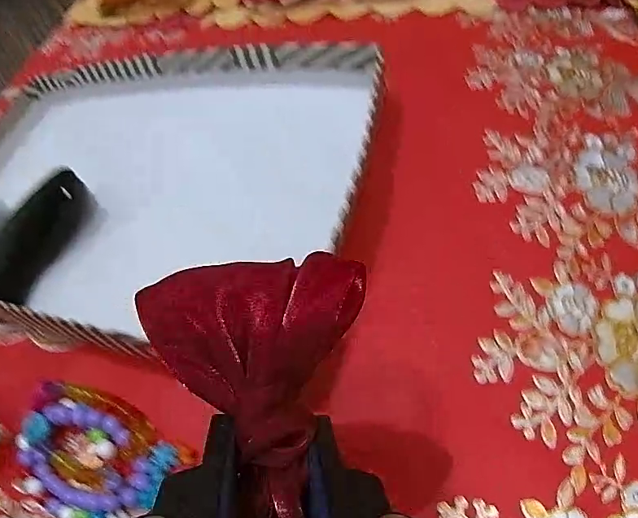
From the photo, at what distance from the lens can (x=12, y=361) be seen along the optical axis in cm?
26.7

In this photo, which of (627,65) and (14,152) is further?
(14,152)

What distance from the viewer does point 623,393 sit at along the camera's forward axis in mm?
201

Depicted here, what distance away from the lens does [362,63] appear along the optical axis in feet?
1.072

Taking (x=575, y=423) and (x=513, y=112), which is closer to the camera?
(x=575, y=423)

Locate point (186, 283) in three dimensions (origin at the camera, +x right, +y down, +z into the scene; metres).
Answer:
(-0.036, 0.007, 0.135)

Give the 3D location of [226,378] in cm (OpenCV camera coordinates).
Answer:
(-2.2, 2.9, 11.7)

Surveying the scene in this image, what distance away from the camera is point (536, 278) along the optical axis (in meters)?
0.244

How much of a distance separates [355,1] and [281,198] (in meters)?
0.251

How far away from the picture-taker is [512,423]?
0.205 m

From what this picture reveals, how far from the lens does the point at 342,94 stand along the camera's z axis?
0.344 m

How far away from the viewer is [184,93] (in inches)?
15.01

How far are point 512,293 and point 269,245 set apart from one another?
0.133m

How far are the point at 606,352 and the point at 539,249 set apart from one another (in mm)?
67

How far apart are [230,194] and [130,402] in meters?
0.140

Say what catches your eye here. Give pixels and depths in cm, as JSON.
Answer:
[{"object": "red floral tablecloth", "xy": [620, 344], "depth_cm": 21.5}]

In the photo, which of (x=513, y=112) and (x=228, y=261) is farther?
(x=513, y=112)

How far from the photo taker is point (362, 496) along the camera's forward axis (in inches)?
3.18
